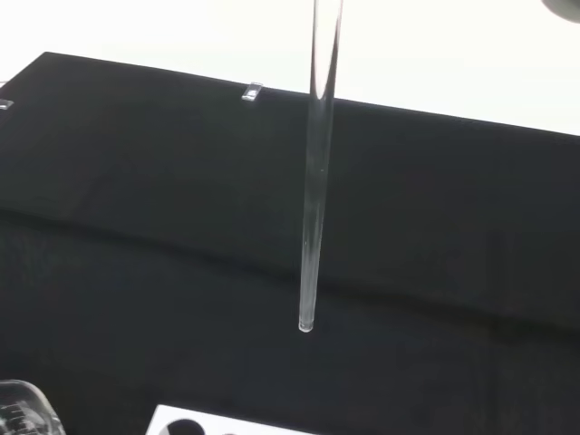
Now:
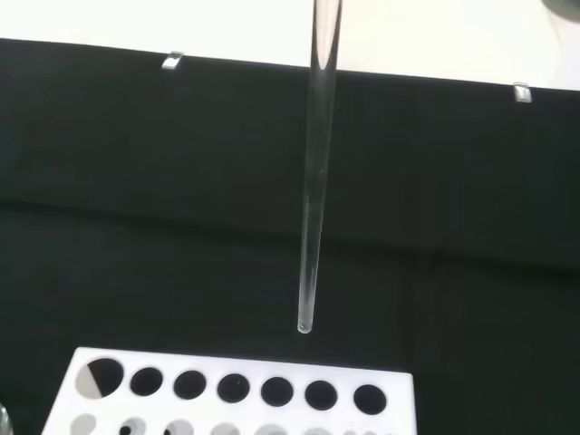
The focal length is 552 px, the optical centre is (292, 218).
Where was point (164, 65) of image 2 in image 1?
[244, 97]
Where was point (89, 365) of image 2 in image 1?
[169, 426]
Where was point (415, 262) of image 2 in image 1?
[501, 331]
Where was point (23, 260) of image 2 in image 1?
[99, 292]
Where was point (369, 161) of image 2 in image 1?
[451, 213]
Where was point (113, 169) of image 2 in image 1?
[190, 202]
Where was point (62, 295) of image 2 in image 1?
[135, 333]
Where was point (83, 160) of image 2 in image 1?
[162, 191]
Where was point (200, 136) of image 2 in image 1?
[277, 173]
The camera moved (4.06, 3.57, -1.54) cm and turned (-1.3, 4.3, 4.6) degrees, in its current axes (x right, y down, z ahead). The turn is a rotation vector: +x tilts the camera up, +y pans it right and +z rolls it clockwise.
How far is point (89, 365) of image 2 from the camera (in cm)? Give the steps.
In image 1: (169, 426)
Lens distortion: small
With the camera's turn undone = (169, 426) rotated by (1.3, -4.3, -4.6) degrees = (143, 426)
Parallax in y = 426 - 365 = 61 px
Pixels from centre = 426 - 218 = 208 px
Depth = (focal length * move down - pixels from centre * move ahead) / parallax = (552 * 3.57 - 208 * (-1.54)) / 61 = (1970.64 - (-320.32)) / 61 = 2290.96 / 61 = 37.6 cm
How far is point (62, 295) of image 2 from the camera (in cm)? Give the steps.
In image 1: (135, 333)
Lens distortion: small
With the camera's turn undone = (135, 333) rotated by (1.3, -4.3, -4.6) degrees = (100, 337)
Parallax in y = 337 - 295 = 42 px
Pixels from centre = 337 - 218 = 119 px
Depth = (focal length * move down - pixels from centre * move ahead) / parallax = (552 * 3.57 - 119 * (-1.54)) / 42 = (1970.64 - (-183.26)) / 42 = 2153.9 / 42 = 51.3 cm
